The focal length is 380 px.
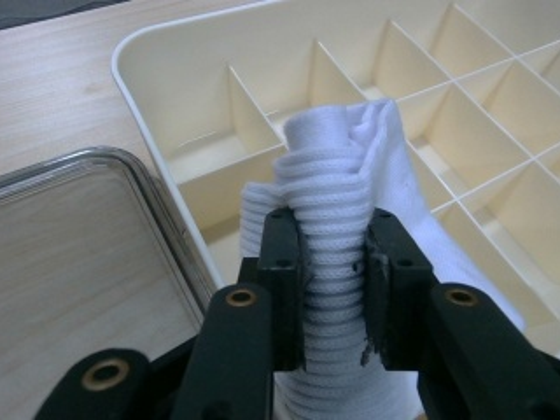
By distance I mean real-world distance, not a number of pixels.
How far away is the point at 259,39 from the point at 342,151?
140 millimetres

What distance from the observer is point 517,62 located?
0.767 ft

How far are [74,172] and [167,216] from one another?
0.062 metres

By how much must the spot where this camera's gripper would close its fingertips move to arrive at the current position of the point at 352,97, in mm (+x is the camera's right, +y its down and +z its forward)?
(32, -61, 110)

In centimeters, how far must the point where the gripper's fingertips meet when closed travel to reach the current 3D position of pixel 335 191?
1.4

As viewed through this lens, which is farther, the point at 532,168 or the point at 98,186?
the point at 98,186

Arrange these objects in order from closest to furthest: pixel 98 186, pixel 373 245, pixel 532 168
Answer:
pixel 373 245, pixel 532 168, pixel 98 186

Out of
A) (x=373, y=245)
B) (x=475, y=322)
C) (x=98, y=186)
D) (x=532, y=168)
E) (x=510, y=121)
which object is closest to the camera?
(x=475, y=322)

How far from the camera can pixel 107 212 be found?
213mm

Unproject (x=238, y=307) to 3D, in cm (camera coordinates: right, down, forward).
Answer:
(-0.7, 1.7, 6.8)

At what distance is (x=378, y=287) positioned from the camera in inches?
3.18

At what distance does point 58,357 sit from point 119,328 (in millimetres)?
28

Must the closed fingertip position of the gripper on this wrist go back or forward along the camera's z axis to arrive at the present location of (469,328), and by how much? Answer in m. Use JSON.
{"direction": "back", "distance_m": 0.048}

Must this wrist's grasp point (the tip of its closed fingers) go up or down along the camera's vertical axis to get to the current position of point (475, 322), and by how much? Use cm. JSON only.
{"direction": "down", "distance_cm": 2.3}

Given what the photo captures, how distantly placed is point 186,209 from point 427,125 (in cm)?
18.3

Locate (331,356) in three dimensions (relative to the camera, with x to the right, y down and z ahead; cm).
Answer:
(1.3, 3.6, 9.3)

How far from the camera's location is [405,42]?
239 millimetres

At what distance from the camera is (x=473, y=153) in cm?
23.0

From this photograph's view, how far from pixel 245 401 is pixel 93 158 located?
21.7 centimetres

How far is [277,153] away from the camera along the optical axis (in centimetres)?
18.9

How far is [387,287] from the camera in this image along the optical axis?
0.075 metres

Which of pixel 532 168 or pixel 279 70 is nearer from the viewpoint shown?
pixel 532 168

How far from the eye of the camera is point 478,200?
211 mm

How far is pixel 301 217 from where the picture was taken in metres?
0.096

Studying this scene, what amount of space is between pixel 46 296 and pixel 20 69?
0.167 meters

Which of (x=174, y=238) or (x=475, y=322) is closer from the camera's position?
(x=475, y=322)

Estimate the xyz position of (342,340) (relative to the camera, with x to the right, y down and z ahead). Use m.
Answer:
(0.015, 0.032, 0.093)
